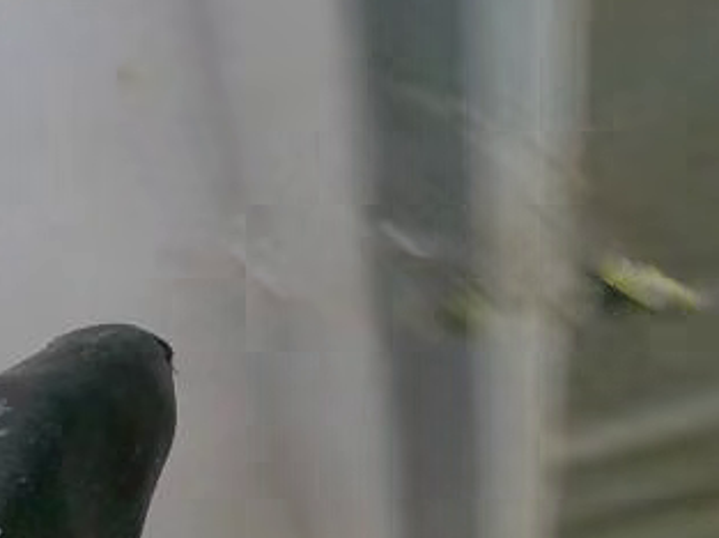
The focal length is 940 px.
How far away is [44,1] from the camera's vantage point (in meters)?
0.544

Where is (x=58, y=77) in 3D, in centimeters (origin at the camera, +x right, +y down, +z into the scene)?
(-17.9, -11.4, 56.7)

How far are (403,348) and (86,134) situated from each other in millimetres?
473

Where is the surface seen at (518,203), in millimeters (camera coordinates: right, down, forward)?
(26, -11, 151)

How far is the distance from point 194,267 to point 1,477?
22.86 inches

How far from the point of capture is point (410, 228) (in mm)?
148

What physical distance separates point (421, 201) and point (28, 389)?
80 millimetres

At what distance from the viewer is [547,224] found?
0.507ft

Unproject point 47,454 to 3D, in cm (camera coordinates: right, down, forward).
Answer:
(-2.4, 1.4, 7.1)

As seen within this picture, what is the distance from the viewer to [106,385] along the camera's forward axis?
8.6cm

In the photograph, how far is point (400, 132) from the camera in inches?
5.54

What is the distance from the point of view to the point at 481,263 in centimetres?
15.4

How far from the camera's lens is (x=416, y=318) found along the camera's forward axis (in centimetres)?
15.7

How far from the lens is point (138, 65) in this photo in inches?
22.38

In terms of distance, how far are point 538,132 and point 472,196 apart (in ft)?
0.047

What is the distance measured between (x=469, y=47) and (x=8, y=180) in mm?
517

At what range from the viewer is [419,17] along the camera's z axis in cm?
13.4
